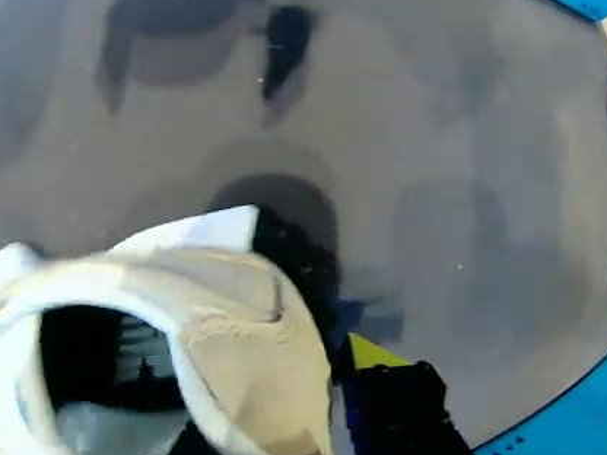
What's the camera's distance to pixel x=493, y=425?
roughly 18.1 centimetres
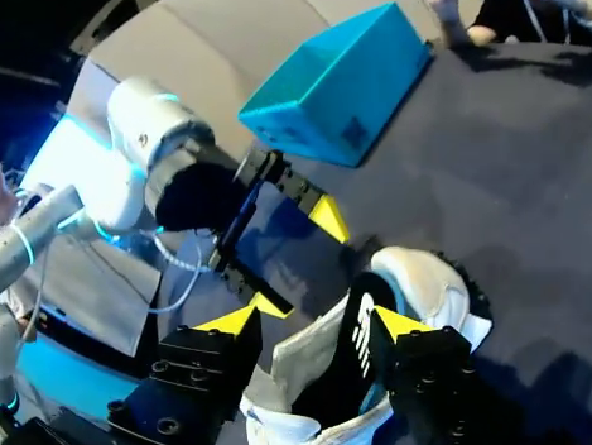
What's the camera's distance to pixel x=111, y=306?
roughly 72.9 centimetres
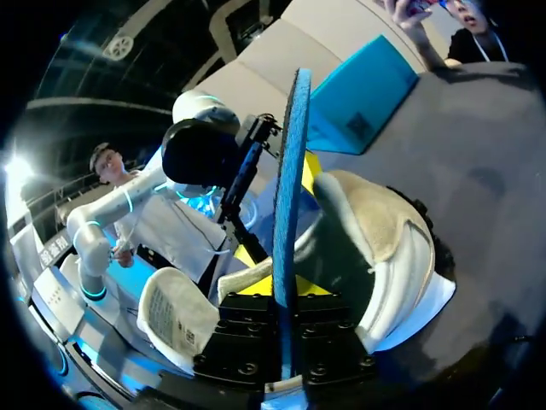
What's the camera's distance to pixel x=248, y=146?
roughly 18.3 centimetres
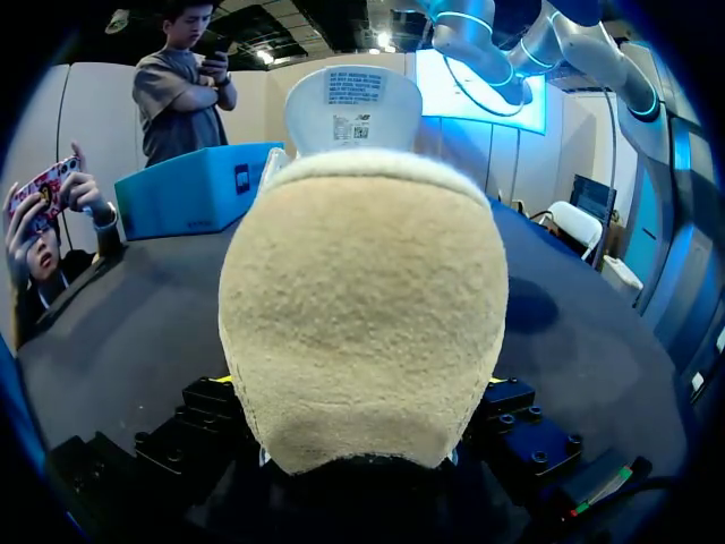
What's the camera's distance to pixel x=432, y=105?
roughly 151.4 centimetres
